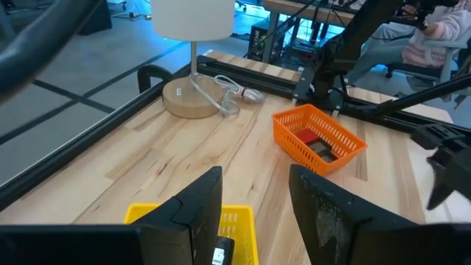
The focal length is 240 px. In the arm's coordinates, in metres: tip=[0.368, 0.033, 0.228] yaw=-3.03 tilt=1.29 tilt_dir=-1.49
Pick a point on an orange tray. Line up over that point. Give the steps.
Orange tray: at (319, 138)
Where the gripper would land: below the picture
Gap right in the picture ≈ 0.181 m
Gap up in the picture ≈ 0.323 m
Picture right, in the arm's axes = (cos(yaw), sin(yaw)) = (cos(-3.03), sin(-3.03)) = (-0.994, -0.111)
Picture up, in the arm's axes = (-sin(yaw), cos(yaw)) = (0.111, -0.994)
Move = gap right · picture right + gap up · picture up = 0.181 · (-0.994, -0.111) + 0.323 · (0.111, -0.994) = (-0.144, -0.341) m
Goal = tip + move = (0.368, 0.033) + (-0.144, -0.341) = (0.224, -0.308) m
Length of the move = √((-0.144)² + (-0.341)²) = 0.370 m
Lined up to begin with (within 0.02 m)? 0.370 ≥ 0.02, so no
